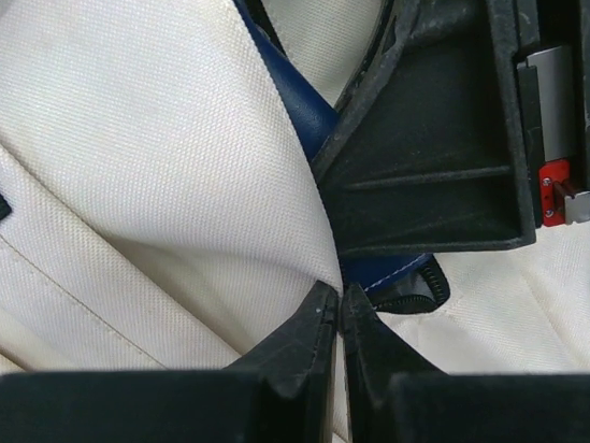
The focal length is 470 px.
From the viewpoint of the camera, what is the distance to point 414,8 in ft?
0.330

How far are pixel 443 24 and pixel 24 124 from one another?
0.124 metres

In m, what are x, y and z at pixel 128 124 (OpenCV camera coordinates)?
(-0.047, -0.028, 0.139)

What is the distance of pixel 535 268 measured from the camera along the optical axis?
192 millimetres

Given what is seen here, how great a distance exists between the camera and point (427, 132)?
0.123 meters

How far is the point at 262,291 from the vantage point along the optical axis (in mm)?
161

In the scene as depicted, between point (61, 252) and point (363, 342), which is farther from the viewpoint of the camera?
point (61, 252)

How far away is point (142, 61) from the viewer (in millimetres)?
132

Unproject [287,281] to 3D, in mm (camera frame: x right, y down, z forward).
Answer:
(-2, 20, 153)

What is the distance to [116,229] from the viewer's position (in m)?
0.153

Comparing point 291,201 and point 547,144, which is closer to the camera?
point 547,144

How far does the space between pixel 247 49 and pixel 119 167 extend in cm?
5.1

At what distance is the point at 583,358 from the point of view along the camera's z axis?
0.205 metres

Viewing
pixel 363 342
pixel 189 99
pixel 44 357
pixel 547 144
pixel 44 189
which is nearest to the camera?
pixel 363 342

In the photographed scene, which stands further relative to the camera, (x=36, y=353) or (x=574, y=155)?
(x=36, y=353)

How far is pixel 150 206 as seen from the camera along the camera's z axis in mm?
142

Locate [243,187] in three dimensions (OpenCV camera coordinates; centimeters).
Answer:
(-1.4, -0.9, 13.2)

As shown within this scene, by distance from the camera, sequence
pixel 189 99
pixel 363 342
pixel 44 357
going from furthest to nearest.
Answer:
1. pixel 44 357
2. pixel 189 99
3. pixel 363 342

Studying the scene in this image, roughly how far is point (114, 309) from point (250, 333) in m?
0.048

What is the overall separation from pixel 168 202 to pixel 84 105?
0.122 ft

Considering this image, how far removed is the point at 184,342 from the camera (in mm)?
172

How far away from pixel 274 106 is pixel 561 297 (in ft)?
0.517

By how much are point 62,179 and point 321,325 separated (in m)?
0.096
